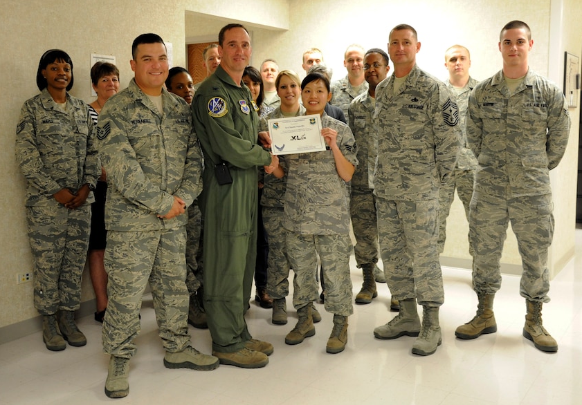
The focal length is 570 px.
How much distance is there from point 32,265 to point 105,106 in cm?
150

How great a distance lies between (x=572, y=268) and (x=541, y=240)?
2.34 m

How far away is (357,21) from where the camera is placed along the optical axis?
590 cm

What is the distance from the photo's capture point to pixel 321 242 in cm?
348

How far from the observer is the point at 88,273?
4.29m

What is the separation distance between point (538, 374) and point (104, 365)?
2.47 metres

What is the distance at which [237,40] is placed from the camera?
10.5ft

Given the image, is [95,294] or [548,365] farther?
[95,294]

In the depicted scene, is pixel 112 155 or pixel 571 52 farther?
pixel 571 52

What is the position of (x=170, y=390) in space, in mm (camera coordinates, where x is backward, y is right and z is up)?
(-2990, -635, -991)

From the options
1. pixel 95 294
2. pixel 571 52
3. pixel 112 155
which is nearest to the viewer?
pixel 112 155

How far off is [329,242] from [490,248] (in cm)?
108

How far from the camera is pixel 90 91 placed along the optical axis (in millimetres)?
4236

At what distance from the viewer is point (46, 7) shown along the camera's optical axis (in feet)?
12.7

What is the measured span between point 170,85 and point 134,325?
6.03 ft

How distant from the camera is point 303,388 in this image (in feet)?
9.85

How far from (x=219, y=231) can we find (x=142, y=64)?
1.00m

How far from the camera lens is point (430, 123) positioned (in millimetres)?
3420

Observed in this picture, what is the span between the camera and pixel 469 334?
3.65 meters

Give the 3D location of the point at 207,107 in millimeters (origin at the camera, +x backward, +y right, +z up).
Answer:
(-3133, -459, 526)

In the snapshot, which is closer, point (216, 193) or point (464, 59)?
point (216, 193)

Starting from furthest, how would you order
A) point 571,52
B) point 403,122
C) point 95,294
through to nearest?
point 571,52 > point 95,294 > point 403,122

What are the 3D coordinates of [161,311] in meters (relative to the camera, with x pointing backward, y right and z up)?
(-3.21, -0.73, -0.62)
